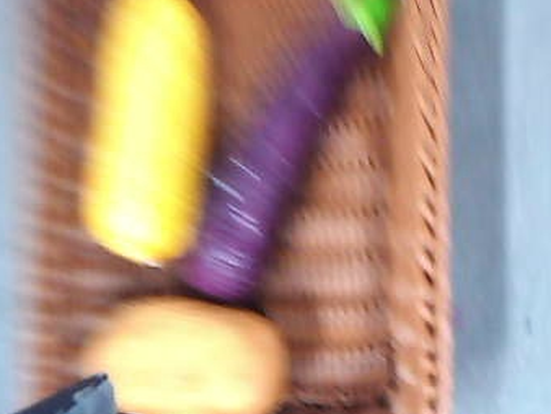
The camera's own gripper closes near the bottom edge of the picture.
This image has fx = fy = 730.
State the gripper-frame displacement from the fingertips to the bumpy yellow vegetable at pixel 150,129.
[a] right: 10.5 centimeters; up: 0.4 centimeters; forward: 21.7 centimeters
[b] left: 10.5 centimeters; up: 0.4 centimeters; forward: 21.7 centimeters
b
can u tell if the purple eggplant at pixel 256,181 is left or right of gripper
[a] left
[b] right
a
How far are the tips of the gripper jaws from the potato at pixel 191,362?
[a] 19.0 centimeters
[b] 4.3 centimeters
[c] 2.0 centimeters
[d] 9.0 centimeters
a
Tool tip moves 10 centimeters along its heading. Still short of the purple eggplant afterwards?
[a] Yes
[b] No
a
